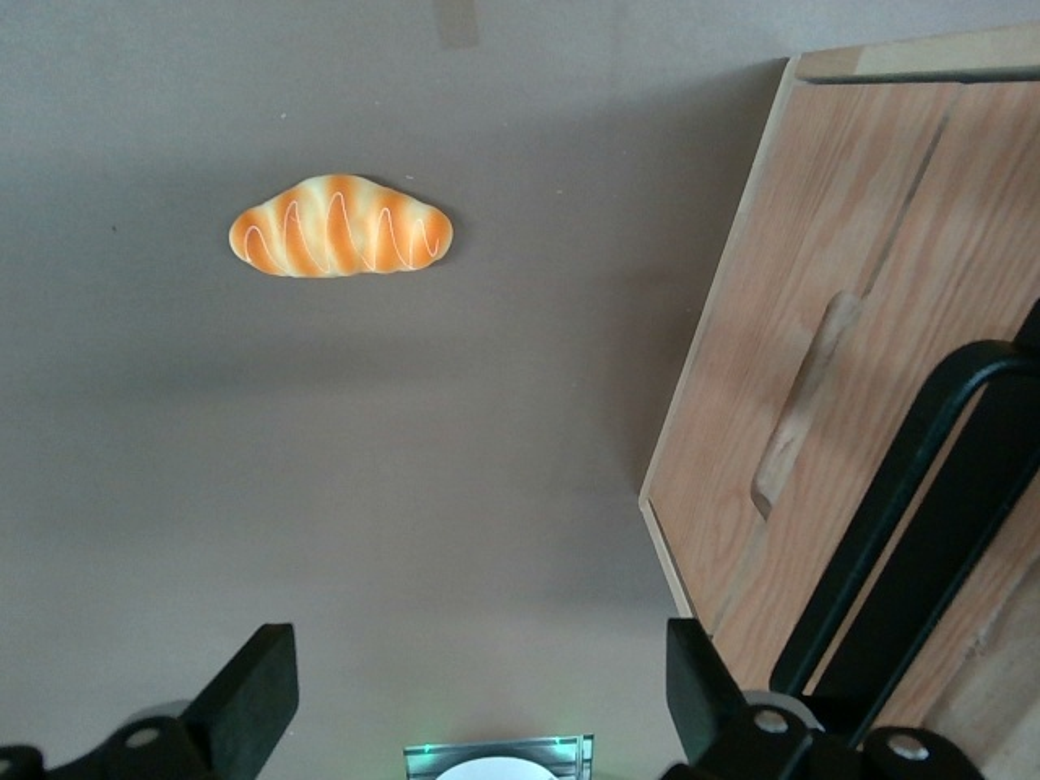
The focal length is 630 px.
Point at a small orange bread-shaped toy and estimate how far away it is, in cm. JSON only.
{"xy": [333, 226], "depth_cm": 37.9}
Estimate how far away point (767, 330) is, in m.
0.361
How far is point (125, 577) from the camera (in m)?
0.528
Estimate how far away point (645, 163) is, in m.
0.409
